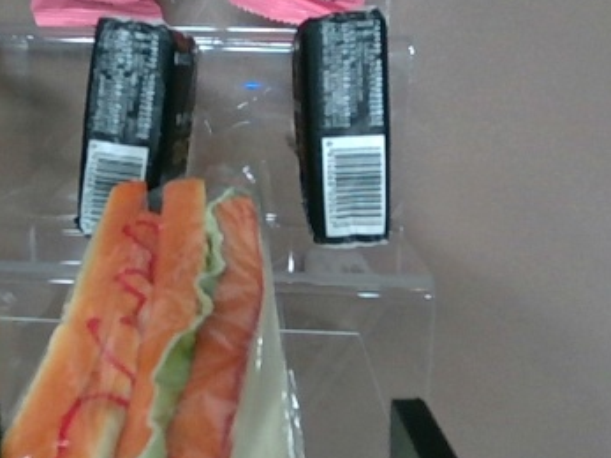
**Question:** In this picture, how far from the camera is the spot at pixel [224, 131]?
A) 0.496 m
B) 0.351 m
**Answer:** B

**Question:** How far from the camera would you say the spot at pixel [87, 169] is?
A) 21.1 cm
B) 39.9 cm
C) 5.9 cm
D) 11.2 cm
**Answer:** A

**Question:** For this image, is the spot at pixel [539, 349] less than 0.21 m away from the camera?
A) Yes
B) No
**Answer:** B

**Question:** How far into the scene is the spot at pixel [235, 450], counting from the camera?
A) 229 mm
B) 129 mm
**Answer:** B

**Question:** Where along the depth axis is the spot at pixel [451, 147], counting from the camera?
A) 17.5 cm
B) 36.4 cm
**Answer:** B

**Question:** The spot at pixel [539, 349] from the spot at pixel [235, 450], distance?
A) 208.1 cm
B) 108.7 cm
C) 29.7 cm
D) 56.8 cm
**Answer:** C

